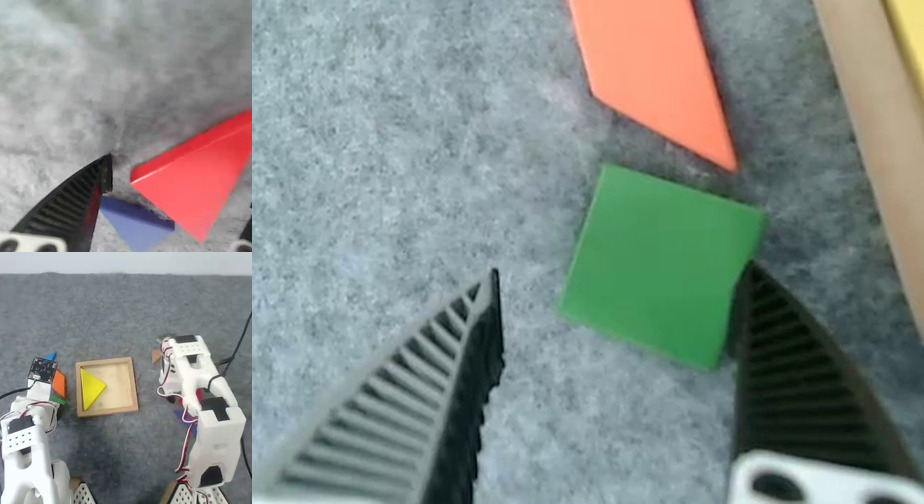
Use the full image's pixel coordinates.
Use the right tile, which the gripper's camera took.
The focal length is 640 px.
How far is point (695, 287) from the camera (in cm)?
13.3
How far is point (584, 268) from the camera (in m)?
0.139
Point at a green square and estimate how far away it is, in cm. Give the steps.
Location: (661, 265)
Endpoints: (641, 347), (688, 189)
Apparent size = √((688 − 641)² + (347 − 189)²) = 165 px
Real size ≈ 3.5 cm
Distance from the camera = focal length × real size ÷ apparent size = 640 × 3.5 ÷ 165 = 13.6 cm
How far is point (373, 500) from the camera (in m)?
0.074
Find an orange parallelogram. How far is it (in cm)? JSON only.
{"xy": [640, 27], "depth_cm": 13.8}
